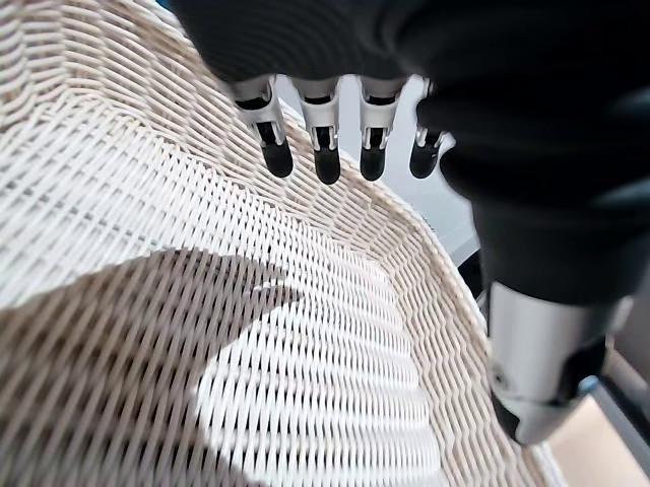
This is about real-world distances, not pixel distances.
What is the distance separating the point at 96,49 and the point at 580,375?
0.258 metres

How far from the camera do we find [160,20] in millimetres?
180

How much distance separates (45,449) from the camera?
9.3cm

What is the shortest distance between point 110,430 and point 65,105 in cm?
16.8

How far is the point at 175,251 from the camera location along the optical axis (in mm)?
166

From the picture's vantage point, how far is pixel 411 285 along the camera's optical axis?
303mm

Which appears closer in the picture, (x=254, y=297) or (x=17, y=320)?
(x=17, y=320)

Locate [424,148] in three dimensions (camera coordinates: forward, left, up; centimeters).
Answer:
(14.1, -4.1, 5.1)

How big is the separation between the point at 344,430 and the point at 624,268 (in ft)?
0.513

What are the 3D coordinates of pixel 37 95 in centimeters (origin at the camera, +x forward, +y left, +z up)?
(15.6, 14.7, 8.3)

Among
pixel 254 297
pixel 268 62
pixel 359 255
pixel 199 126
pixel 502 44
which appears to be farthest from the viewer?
pixel 359 255

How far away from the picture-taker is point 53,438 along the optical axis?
0.096 meters

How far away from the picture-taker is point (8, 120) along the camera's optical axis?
14.0 centimetres

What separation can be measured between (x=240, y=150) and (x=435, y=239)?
0.633 ft

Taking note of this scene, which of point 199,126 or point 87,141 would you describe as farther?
point 199,126

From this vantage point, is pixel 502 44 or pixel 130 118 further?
pixel 130 118

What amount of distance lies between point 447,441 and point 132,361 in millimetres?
201

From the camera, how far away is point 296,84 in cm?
9.1

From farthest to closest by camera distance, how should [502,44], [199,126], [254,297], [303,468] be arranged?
[199,126], [254,297], [303,468], [502,44]

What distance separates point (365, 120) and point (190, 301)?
4.55 inches

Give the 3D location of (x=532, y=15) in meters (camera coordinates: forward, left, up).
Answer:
(0.041, -0.026, 0.032)

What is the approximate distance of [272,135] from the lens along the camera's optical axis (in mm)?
125

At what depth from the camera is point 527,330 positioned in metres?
0.065
